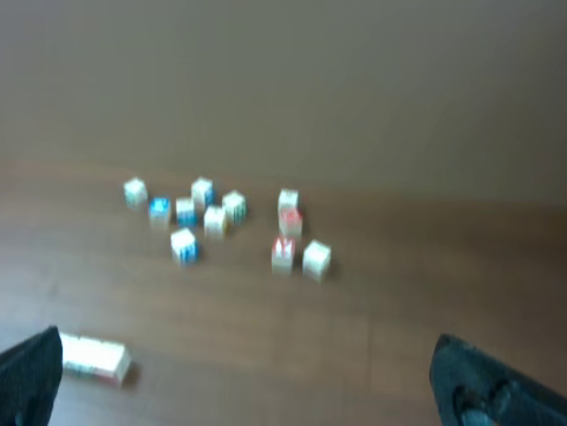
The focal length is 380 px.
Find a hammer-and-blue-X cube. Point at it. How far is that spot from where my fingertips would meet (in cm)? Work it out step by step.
Where the fingertips would meet: at (246, 352), depth ≈ 9.5 cm
Hammer-and-blue-X cube: at (183, 238), depth ≈ 58.5 cm
Ahead = object depth - fingertip depth = 58.5 - 9.5 = 49.0 cm
Right of the fingertips ≈ -9.6 cm
Down from the fingertips ≈ 0.6 cm
Straight-line distance = √(ahead² + right² + down²) = √(49.0² + (-9.6)² + 0.6²) = 49.9 cm
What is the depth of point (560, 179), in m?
0.624
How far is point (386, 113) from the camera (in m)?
0.614
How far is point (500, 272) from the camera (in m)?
0.553
